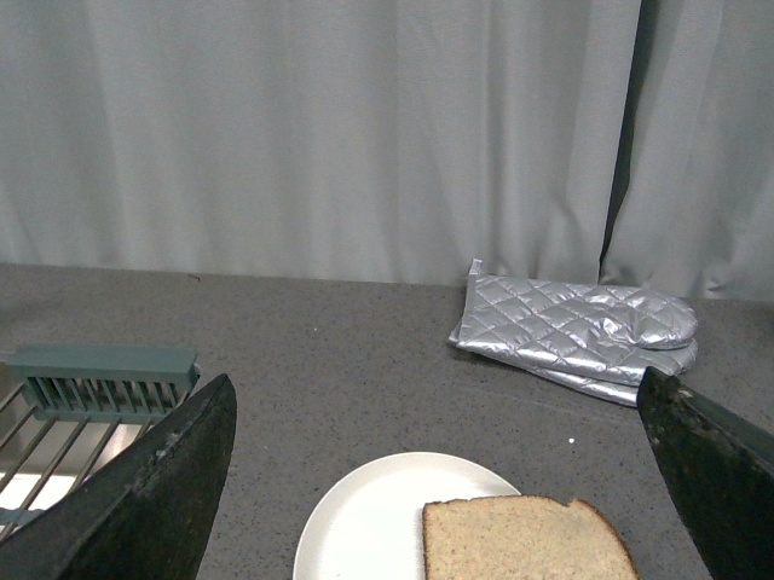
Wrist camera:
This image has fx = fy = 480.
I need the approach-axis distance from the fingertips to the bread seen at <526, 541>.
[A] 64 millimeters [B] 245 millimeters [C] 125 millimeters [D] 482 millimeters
[C]
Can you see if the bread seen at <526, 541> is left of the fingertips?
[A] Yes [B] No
[B]
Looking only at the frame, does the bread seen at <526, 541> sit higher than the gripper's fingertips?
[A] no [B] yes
[A]
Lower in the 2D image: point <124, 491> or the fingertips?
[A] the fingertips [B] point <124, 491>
[B]
